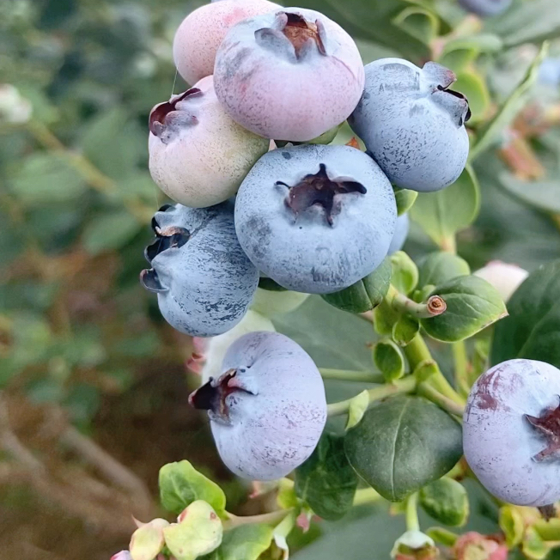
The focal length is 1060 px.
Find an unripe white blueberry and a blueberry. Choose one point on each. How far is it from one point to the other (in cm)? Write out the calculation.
Unripe white blueberry: at (289, 75), depth ≈ 10.7 cm
Blueberry: at (316, 217), depth ≈ 10.8 cm
Offset across the image ≈ 1.5 cm
Depth offset = 10.8 − 10.7 = 0.1 cm
Straight-line distance = √(offset across the image² + depth offset²) = √(1.5² + 0.1²) = 1.5 cm
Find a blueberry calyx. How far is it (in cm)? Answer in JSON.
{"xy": [320, 193], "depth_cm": 10.8}
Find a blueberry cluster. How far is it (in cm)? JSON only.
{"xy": [284, 198], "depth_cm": 10.7}
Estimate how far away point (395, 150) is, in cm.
11.6
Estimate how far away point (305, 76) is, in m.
0.107
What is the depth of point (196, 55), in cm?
12.2
